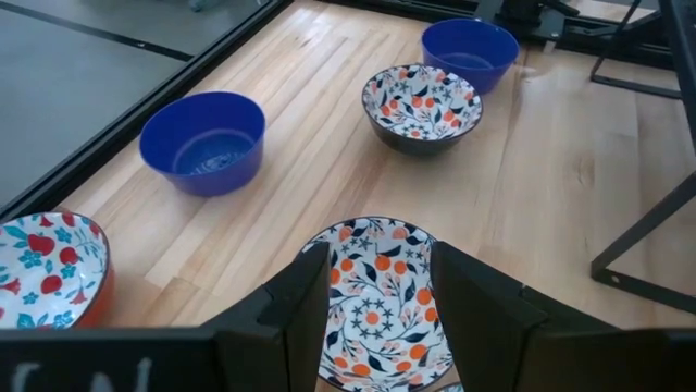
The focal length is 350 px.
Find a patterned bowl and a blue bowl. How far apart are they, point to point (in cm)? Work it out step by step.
Patterned bowl: at (421, 102), depth ≈ 39.9 cm
Blue bowl: at (201, 137), depth ≈ 39.0 cm
Gap in the image plane ≈ 24.9 cm
Depth gap = 39.9 − 39.0 = 0.9 cm
Straight-line distance = √(gap in the image plane² + depth gap²) = √(24.9² + 0.9²) = 24.9 cm
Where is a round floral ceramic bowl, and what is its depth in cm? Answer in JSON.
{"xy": [57, 271], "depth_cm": 28.2}
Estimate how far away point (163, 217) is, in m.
0.331
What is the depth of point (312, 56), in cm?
49.8
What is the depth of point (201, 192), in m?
0.333
